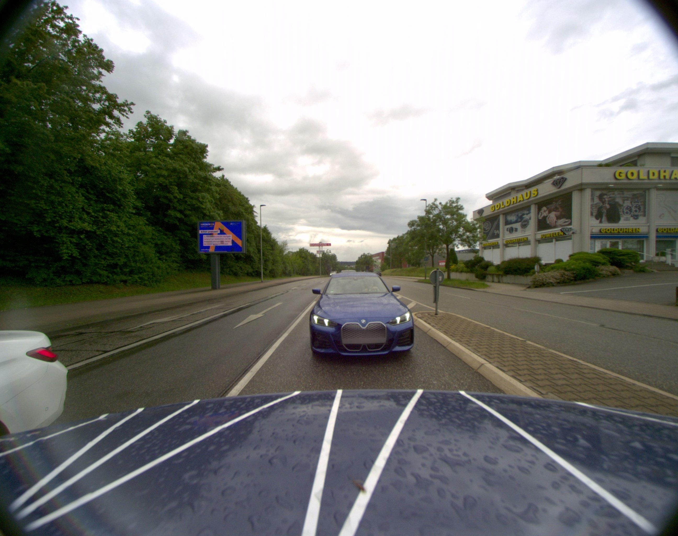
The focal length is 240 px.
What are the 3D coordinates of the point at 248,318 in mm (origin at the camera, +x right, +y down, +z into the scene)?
(-3397, 1747, 8774)

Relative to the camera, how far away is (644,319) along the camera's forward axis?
25.4 ft

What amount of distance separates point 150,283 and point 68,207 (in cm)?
861

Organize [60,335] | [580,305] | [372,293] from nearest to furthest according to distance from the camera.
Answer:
[372,293]
[60,335]
[580,305]

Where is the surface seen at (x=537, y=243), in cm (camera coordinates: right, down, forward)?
(2287, -319, 2766)

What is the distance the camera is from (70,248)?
1167 cm

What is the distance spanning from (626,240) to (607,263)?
34.3ft

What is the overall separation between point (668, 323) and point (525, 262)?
56.5 ft

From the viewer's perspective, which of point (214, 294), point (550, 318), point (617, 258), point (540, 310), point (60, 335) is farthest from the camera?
point (617, 258)

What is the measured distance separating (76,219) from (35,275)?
12.0 ft

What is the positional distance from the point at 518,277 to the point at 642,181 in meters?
13.8

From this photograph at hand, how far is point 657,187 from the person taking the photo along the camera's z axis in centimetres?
2231

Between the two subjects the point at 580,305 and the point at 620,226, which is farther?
the point at 620,226

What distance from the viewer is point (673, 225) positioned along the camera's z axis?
2263 cm

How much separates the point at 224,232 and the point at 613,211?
35.7 m

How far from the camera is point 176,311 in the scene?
10.7 meters

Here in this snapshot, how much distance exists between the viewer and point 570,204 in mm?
23922

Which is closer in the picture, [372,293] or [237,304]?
[372,293]

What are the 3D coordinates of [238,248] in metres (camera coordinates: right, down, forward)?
(-8.45, -1.86, 19.75)

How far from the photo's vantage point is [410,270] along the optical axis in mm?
63986

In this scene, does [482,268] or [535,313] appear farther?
[482,268]

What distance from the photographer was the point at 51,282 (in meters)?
13.2

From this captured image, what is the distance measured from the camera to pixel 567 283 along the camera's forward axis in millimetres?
16351
